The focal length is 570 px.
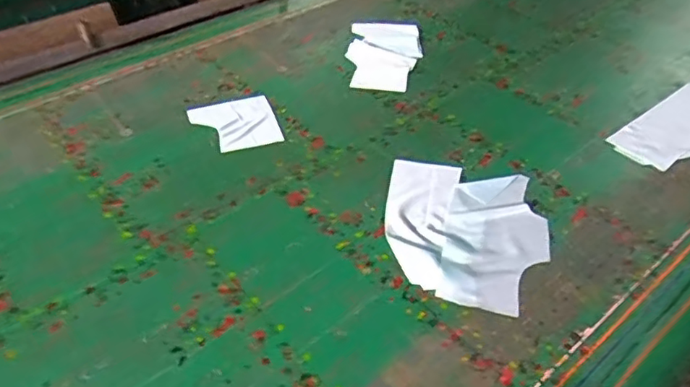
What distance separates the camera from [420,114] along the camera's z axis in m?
1.059

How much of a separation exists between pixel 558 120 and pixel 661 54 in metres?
0.347

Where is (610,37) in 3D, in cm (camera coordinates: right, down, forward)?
(58.0, -34.0, 124.1)

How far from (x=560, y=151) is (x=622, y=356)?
41.0cm

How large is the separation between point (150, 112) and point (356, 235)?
0.491 meters

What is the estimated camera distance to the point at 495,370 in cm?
67.7

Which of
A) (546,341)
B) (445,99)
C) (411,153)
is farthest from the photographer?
(445,99)

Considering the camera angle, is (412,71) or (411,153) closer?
(411,153)

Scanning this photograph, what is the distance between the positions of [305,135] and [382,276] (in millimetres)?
349

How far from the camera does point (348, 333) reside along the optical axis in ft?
2.336

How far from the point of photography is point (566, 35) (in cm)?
128.0

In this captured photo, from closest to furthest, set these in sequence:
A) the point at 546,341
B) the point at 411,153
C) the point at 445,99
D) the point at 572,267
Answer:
the point at 546,341, the point at 572,267, the point at 411,153, the point at 445,99

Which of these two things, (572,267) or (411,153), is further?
(411,153)

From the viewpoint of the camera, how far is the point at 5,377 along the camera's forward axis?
0.664 meters

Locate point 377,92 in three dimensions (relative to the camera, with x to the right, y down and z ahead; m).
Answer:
(0.065, -0.200, 1.127)

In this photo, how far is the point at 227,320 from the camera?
28.44 inches

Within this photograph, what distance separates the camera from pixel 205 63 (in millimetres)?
1186

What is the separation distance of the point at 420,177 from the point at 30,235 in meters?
0.599

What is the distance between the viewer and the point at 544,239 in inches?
32.49

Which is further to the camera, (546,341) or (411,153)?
(411,153)

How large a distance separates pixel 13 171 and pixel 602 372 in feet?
3.061

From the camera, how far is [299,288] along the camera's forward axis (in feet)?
2.522

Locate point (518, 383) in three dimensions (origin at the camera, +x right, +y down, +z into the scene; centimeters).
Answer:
(20.5, 22.4, 67.2)
